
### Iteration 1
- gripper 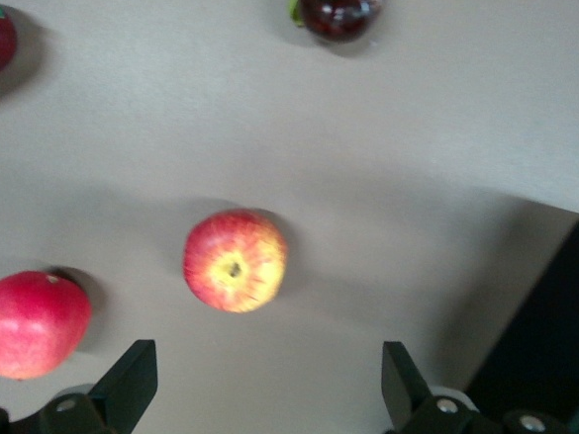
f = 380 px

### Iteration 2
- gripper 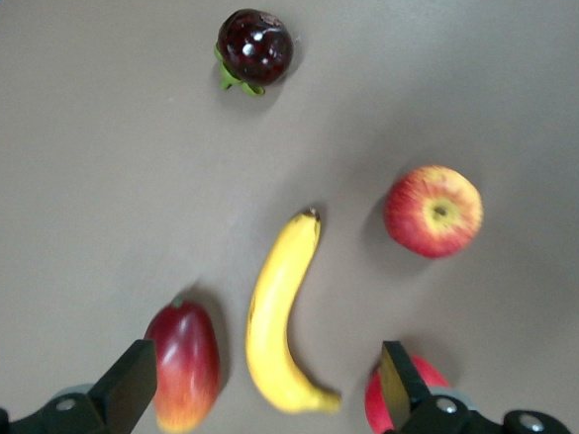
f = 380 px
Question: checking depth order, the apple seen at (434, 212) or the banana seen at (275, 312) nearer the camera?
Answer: the apple

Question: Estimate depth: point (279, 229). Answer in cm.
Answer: 36.0cm

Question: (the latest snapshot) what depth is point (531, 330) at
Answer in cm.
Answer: 35.4cm

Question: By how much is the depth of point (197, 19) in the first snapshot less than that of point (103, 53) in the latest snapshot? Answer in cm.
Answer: 7.0cm

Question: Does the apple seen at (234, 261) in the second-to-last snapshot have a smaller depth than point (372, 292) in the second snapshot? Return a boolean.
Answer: true

